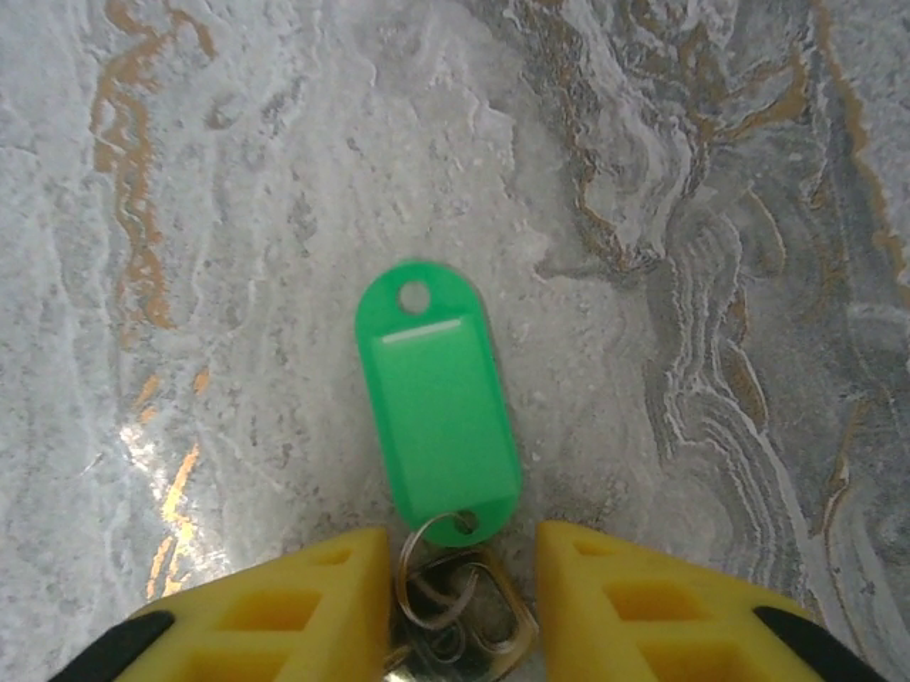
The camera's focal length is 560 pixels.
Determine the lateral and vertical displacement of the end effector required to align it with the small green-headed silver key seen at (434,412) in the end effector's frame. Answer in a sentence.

To center the small green-headed silver key seen at (434,412) on the tool axis, the gripper moves 5 millimeters left and 21 millimeters up.

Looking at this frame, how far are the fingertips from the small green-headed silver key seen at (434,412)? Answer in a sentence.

The small green-headed silver key seen at (434,412) lies roughly 24 millimeters from the fingertips.

